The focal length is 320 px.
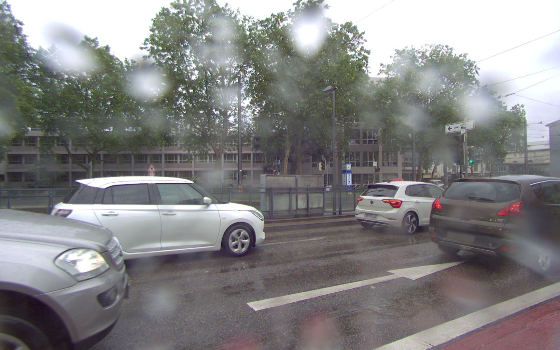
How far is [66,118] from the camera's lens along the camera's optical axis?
42.4 metres

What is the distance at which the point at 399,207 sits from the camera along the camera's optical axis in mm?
8710

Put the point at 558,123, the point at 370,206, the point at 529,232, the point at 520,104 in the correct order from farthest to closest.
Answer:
the point at 558,123 > the point at 520,104 > the point at 370,206 > the point at 529,232

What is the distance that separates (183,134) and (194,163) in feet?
75.6

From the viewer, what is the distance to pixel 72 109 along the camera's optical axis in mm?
42592

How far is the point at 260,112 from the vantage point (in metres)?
46.0

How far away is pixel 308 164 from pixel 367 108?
51.3 feet

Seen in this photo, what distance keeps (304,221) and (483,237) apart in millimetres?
5355

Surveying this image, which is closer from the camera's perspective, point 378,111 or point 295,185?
point 295,185

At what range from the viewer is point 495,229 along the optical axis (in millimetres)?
5122

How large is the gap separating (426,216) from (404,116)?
1696 inches

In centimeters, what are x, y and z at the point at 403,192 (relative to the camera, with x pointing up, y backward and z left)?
(-47, -902, -346)

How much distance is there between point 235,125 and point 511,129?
61192mm

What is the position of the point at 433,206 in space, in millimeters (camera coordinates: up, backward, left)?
(-540, -5820, -2763)

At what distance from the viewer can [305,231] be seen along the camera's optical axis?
1066cm

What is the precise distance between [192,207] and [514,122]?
82.6 meters

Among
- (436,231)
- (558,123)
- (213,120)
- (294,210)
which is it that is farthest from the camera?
(558,123)

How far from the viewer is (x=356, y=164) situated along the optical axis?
2359 inches

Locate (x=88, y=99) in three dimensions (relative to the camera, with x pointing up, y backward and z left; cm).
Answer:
(989, -4350, 2616)

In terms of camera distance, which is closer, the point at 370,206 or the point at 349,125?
the point at 370,206

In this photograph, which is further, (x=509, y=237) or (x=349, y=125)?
(x=349, y=125)

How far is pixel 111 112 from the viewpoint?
45411mm

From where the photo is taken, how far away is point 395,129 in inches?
1674
